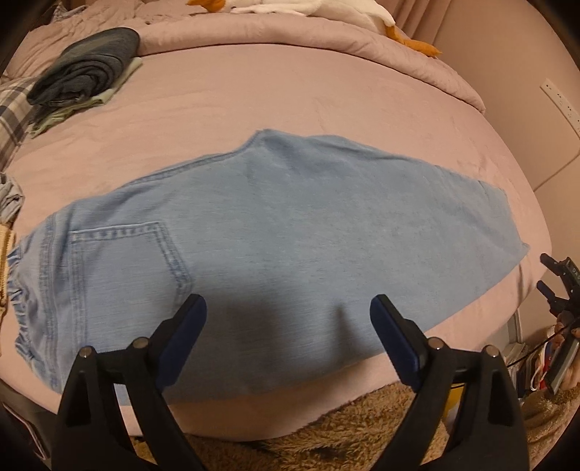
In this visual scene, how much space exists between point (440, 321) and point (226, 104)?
1.137ft

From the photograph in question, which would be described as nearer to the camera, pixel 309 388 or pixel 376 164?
pixel 309 388

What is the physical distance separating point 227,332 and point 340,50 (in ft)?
2.12

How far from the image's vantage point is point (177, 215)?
0.520ft

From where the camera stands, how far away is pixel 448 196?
24.1 centimetres

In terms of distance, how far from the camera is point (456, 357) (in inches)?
2.24

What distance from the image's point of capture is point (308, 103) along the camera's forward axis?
0.27 meters

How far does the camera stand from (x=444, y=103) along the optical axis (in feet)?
1.44

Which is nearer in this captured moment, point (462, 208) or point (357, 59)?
point (462, 208)

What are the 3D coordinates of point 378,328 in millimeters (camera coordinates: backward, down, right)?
(-102, 48, 46)

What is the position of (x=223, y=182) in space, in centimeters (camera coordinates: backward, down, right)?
(-17.8, -4.6, -5.6)

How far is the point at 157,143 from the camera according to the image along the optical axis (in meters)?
0.20

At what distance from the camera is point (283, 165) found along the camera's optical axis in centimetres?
20.2

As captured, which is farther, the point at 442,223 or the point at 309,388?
the point at 442,223

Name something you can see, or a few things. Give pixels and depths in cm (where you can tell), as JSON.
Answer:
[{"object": "back pocket", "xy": [127, 268], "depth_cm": 13.2}, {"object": "plaid cloth", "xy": [14, 112]}, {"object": "bed", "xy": [290, 94], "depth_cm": 27.3}]

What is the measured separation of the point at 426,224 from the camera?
0.686ft

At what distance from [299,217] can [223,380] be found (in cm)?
13.7

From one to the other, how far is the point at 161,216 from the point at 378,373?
0.700ft
